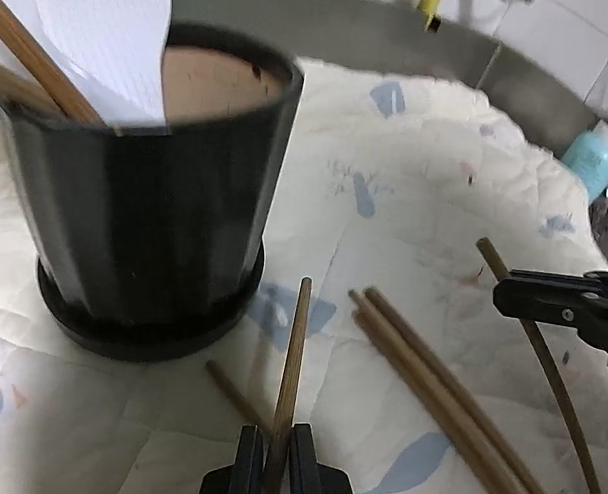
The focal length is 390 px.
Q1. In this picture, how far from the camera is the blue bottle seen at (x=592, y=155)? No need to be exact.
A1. 38 centimeters.

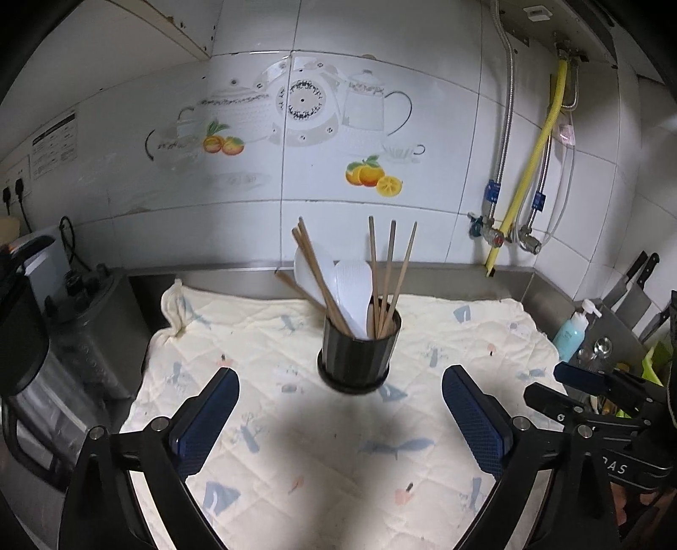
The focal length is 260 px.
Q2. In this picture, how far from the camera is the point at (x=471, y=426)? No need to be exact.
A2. 8 centimeters.

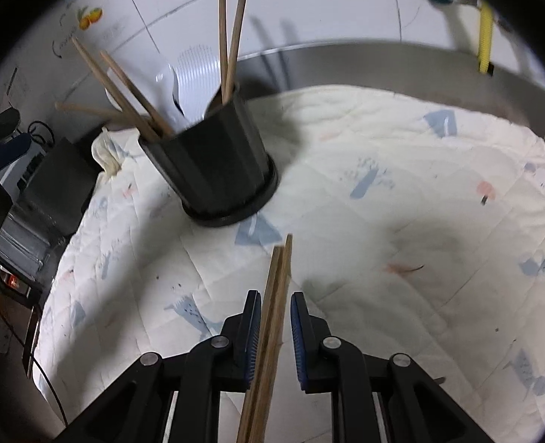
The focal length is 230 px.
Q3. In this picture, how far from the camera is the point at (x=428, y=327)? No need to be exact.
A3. 12 centimeters.

